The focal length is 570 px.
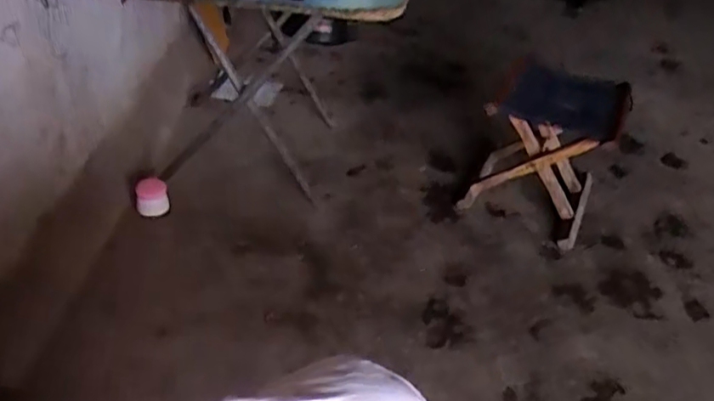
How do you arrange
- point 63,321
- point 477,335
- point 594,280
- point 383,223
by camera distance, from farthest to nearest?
1. point 383,223
2. point 594,280
3. point 477,335
4. point 63,321

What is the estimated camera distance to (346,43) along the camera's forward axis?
1796 mm

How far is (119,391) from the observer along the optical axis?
3.079 feet

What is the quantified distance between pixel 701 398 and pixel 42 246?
1.10m

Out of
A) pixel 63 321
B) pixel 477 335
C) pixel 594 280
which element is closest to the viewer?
pixel 63 321

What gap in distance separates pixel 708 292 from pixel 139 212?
1.16 m

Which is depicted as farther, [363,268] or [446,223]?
[446,223]

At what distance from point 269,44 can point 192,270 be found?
661 mm

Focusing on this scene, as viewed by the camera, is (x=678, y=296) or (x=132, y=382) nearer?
(x=132, y=382)

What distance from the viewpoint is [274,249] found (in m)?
1.10

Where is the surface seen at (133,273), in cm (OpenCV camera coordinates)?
(-39.1, 12.8, 99.1)

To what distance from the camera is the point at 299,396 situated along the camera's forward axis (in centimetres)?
37.0

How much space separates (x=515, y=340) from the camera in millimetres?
1007

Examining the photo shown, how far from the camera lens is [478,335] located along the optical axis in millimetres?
1012

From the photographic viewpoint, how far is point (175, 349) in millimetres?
982

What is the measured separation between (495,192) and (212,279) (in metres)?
0.70

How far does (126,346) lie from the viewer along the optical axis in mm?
956

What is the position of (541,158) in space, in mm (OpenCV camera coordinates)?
(392, -89, 1205)

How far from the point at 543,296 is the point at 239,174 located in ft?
2.17

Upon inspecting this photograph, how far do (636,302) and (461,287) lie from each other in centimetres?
34.8

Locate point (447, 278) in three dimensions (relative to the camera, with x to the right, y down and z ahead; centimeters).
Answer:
(17.6, 15.1, 110.5)

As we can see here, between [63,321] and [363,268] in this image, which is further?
[363,268]

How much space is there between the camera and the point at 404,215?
1.24 metres
